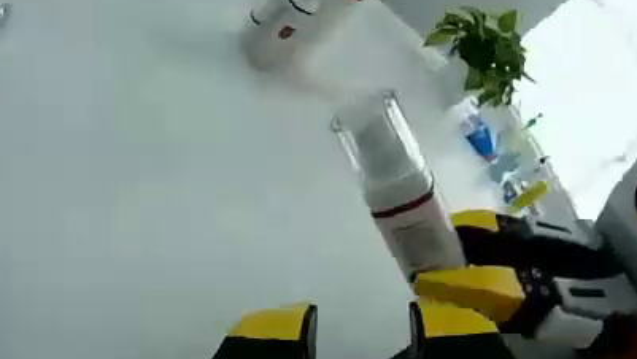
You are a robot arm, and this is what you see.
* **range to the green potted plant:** 39.2 in
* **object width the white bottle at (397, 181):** 1.1 in
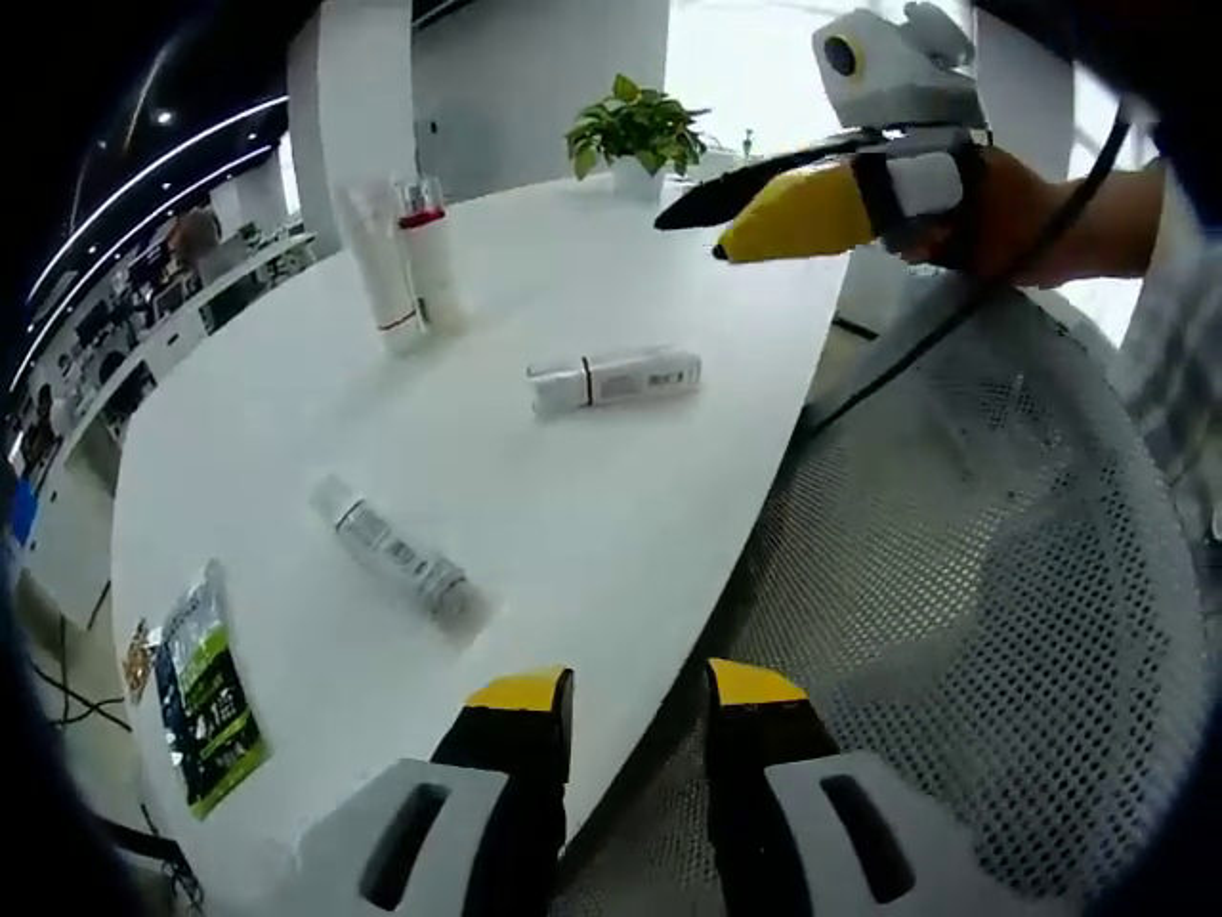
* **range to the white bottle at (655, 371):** 10.7 in
